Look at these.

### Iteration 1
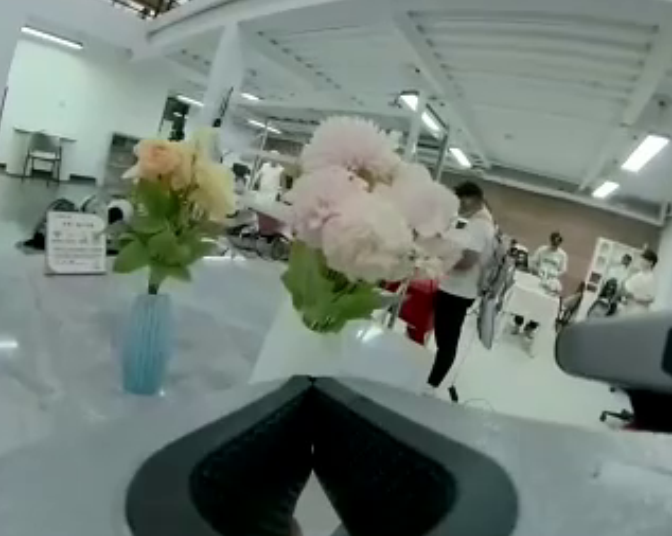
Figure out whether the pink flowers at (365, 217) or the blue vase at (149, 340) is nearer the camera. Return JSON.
{"estimate": "pink flowers"}

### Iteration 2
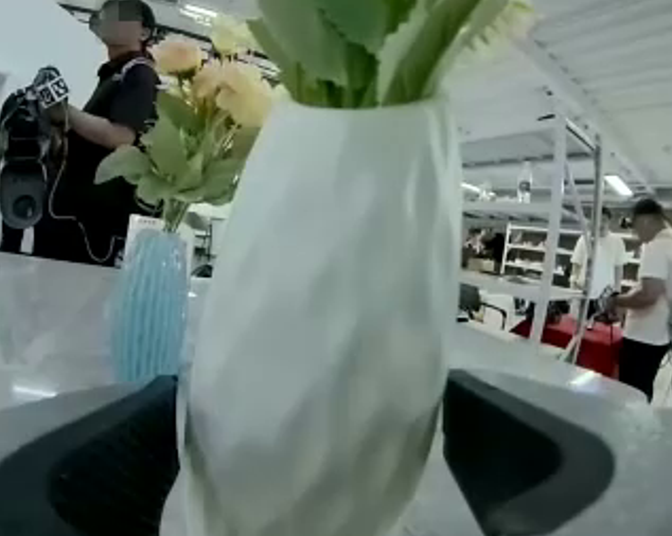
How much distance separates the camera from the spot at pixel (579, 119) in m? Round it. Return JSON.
{"estimate_m": 2.8}
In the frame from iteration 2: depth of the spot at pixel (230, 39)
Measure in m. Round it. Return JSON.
{"estimate_m": 0.2}

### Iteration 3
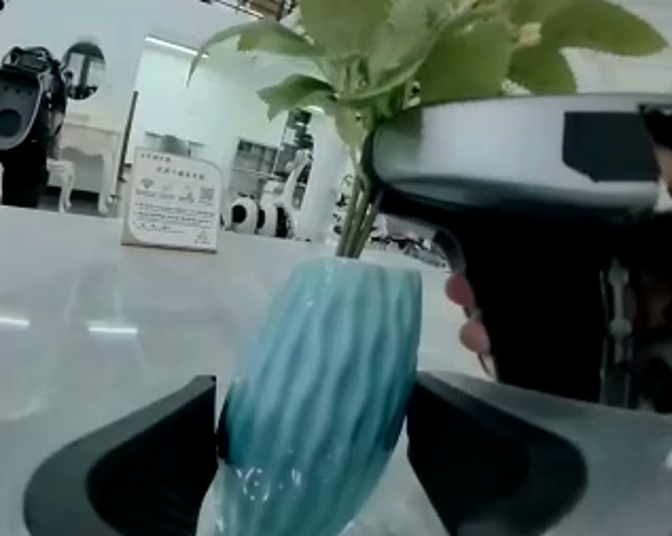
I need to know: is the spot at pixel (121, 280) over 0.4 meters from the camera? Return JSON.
{"estimate": false}
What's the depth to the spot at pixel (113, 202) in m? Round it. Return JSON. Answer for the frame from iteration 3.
{"estimate_m": 2.8}
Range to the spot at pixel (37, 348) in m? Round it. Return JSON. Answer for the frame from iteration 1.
{"estimate_m": 0.3}
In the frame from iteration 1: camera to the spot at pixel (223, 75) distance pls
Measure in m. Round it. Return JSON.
{"estimate_m": 2.6}
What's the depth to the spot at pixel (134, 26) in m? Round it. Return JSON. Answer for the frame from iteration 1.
{"estimate_m": 3.4}
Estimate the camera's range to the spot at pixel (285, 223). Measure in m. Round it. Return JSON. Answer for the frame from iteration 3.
{"estimate_m": 3.0}
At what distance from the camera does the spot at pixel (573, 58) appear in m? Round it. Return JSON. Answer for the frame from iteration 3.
{"estimate_m": 2.1}
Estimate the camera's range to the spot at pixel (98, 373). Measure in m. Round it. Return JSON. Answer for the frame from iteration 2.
{"estimate_m": 0.2}
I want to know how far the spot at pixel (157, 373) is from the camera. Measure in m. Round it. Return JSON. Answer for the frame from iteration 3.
{"estimate_m": 0.2}
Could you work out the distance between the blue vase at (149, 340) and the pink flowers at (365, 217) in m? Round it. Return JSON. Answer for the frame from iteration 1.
{"estimate_m": 0.3}
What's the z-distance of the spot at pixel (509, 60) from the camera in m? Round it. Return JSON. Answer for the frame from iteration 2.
{"estimate_m": 2.3}
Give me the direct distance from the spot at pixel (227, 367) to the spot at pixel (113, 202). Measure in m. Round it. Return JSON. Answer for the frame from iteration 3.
{"estimate_m": 3.5}
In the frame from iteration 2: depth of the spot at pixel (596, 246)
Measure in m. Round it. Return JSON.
{"estimate_m": 1.6}
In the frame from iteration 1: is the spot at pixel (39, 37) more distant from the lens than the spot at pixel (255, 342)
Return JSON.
{"estimate": true}
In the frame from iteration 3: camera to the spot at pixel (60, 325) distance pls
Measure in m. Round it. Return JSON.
{"estimate_m": 0.2}
